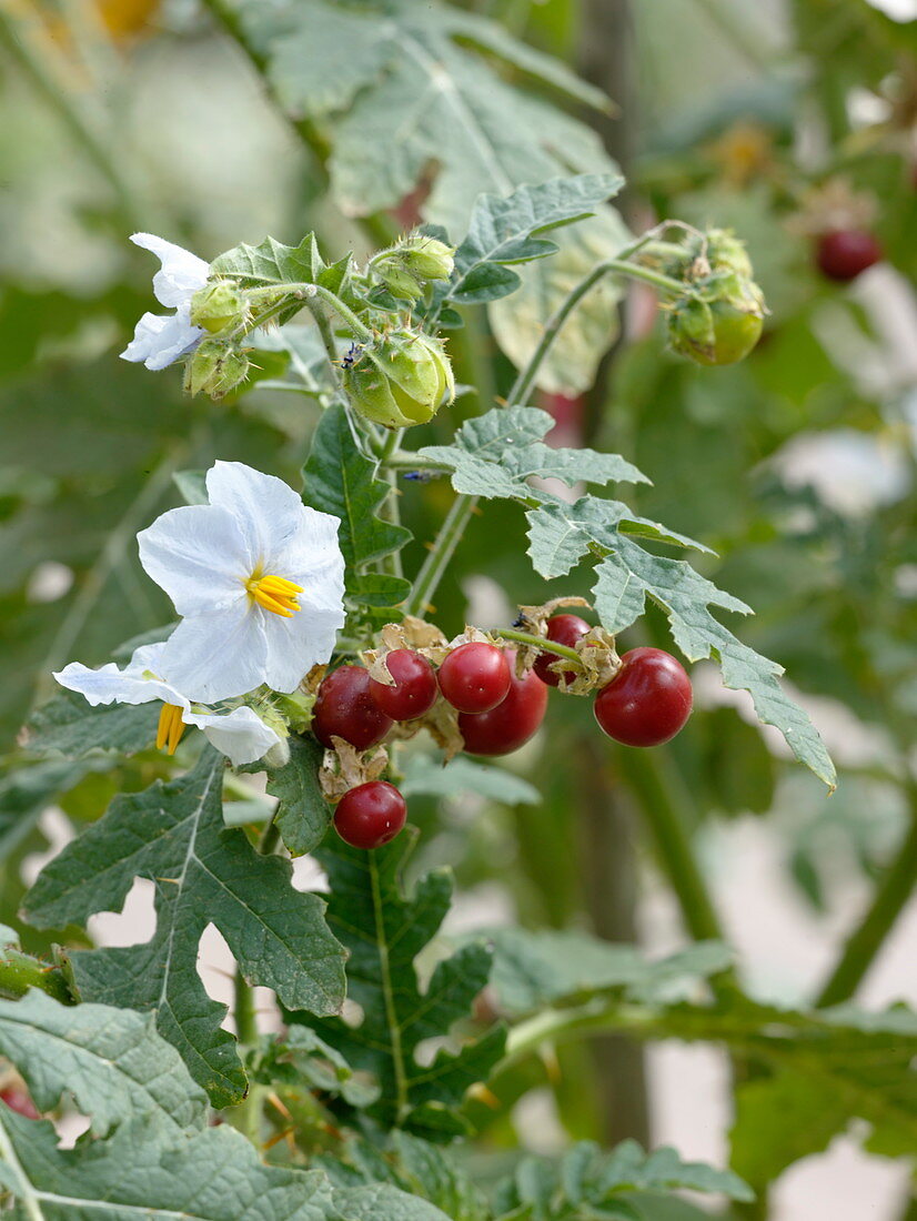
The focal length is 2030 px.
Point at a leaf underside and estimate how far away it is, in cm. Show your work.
Pixel: (620, 558)
Endpoints: (469, 423), (832, 764)
Apparent size = √((832 − 469)² + (764 − 423)²) = 498 px
Physical size ≈ 8.5 cm
Distance from the camera = focal length × physical size / apparent size = 2030 × 8.5 / 498 = 34.6 cm
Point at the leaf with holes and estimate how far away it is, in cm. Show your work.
Pixel: (184, 911)
Endpoints: (99, 820), (316, 1011)
Apparent size = √((316 − 99)² + (1011 − 820)²) = 289 px
Physical size ≈ 5.2 cm
Distance from the camera = focal length × physical size / apparent size = 2030 × 5.2 / 289 = 36.5 cm
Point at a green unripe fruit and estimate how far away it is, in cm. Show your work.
Pixel: (401, 380)
Endpoints: (346, 393), (451, 365)
Apparent size = √((451 − 346)² + (393 − 365)²) = 109 px
Physical size ≈ 1.8 cm
Distance from the camera = focal length × physical size / apparent size = 2030 × 1.8 / 109 = 33.5 cm
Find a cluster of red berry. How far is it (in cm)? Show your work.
Pixel: (484, 709)
Endpoints: (319, 739), (685, 673)
Apparent size = √((685 − 319)² + (739 − 673)²) = 372 px
Physical size ≈ 6.6 cm
Distance from the camera = focal length × physical size / apparent size = 2030 × 6.6 / 372 = 36.0 cm
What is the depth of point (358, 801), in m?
0.358
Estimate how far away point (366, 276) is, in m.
0.363
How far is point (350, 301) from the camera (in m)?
0.359
